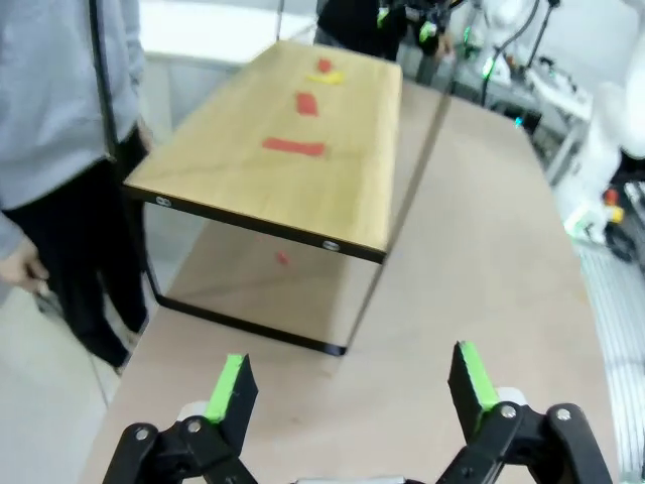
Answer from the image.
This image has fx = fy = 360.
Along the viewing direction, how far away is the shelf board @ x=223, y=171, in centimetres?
27.2 centimetres
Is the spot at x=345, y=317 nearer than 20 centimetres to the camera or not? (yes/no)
no
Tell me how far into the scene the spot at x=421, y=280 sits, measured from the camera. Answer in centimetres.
44.7 centimetres
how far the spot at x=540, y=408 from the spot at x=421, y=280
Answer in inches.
8.6 inches
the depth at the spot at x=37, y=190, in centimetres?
36.6 centimetres
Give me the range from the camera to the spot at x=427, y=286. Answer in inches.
17.4 inches
